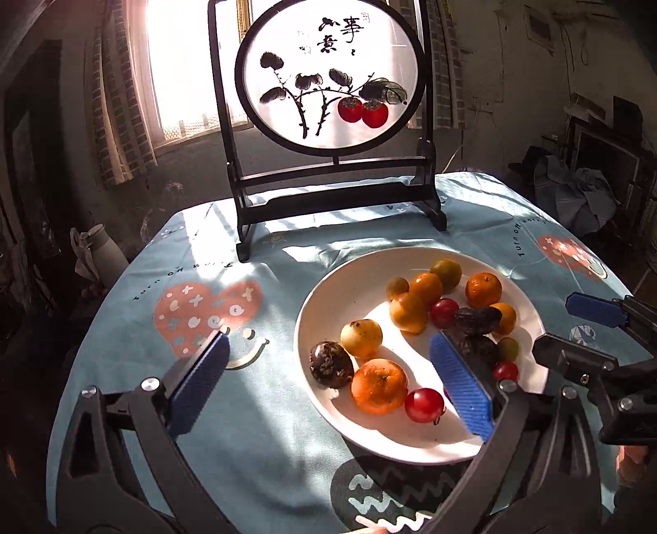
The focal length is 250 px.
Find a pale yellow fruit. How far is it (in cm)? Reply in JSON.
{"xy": [361, 338], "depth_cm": 20.9}
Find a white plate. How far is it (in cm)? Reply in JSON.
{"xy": [328, 304], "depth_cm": 27.0}
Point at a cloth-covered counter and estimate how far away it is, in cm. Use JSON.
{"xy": [255, 431], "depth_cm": 17.7}
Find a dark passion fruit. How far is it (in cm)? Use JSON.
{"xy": [330, 364], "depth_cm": 18.7}
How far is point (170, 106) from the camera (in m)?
0.786
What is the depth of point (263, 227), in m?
0.475
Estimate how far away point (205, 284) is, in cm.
33.1
